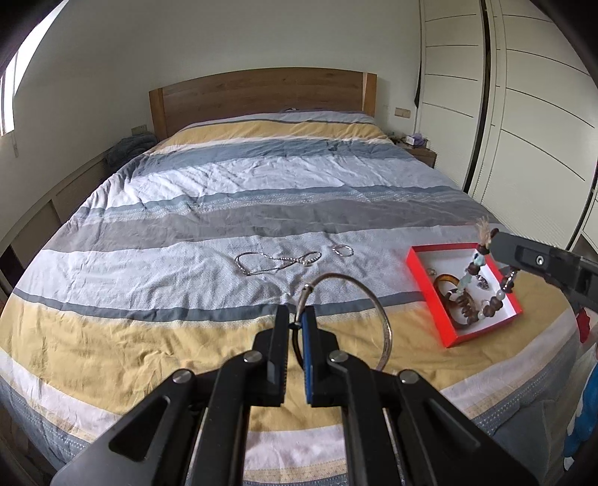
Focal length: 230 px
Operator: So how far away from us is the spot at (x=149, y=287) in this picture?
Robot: 0.37 m.
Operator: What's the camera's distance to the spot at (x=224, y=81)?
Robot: 1.35 m.
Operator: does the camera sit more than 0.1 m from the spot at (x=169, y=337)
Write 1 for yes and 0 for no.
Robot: 1
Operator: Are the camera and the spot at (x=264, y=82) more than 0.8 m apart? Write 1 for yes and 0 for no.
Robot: 1
